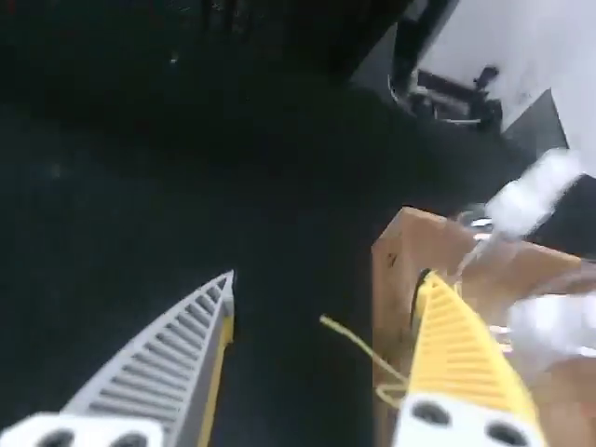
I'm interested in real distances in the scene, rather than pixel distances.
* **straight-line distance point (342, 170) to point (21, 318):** 9.5 inches.
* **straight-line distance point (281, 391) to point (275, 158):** 7.0 inches.
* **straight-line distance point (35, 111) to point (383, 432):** 12.3 inches.
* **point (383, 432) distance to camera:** 9.0 inches.
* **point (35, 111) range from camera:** 12.1 inches.
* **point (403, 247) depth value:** 9.9 inches.
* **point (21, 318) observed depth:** 8.9 inches.
